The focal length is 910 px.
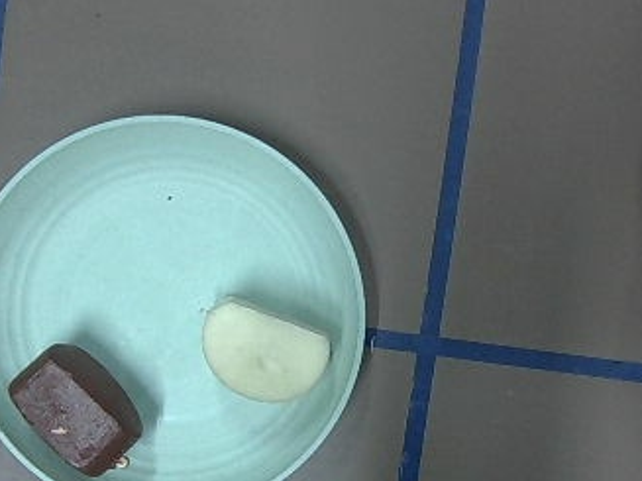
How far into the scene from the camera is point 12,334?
0.472 m

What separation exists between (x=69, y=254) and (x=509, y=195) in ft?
0.757

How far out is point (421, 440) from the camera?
0.474m

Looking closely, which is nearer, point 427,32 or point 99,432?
point 99,432

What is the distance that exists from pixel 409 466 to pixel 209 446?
106mm

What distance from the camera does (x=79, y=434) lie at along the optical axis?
43.4 centimetres

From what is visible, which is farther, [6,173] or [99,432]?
[6,173]

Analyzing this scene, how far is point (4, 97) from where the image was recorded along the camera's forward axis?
1.575 ft

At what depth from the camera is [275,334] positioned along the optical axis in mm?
436

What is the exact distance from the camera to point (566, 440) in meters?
0.472

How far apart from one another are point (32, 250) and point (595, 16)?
1.033 feet

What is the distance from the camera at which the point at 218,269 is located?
47.5 cm

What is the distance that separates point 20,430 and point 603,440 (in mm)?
302

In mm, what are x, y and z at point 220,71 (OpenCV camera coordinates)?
(-52, -87, 478)

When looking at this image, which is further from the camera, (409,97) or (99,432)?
(409,97)

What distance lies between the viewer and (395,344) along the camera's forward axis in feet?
1.559

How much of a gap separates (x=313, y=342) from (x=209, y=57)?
159 millimetres

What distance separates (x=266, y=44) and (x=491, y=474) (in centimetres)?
25.5

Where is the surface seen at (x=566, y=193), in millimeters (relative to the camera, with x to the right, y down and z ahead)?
(128, -25, 473)

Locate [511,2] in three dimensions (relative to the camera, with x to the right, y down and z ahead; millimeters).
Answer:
(99, -123, 474)

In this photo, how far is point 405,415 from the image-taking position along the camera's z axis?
475 millimetres
